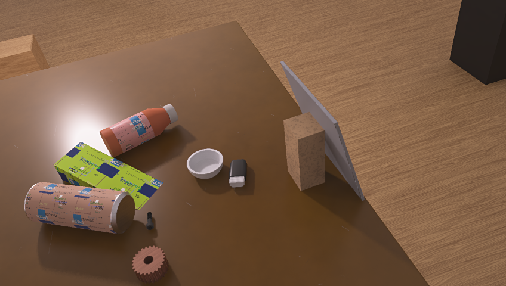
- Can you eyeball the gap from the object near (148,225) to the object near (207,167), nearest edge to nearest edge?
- 7.8 cm.
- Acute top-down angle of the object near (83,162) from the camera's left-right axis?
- 28°.
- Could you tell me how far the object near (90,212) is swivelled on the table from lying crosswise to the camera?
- 14°.
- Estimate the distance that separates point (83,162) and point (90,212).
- 12.7 cm.
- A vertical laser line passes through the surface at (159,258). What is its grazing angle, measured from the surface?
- 90°.
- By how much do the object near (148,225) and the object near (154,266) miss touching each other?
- 4.0 cm.
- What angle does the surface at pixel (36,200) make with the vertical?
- 57°.
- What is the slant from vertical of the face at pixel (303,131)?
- 90°.
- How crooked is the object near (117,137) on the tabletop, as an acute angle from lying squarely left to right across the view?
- 35°.
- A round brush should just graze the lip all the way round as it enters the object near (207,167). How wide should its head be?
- 4.6 cm.
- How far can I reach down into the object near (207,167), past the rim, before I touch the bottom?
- 1.3 cm.
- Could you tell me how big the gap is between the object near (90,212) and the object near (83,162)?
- 1.1 cm.
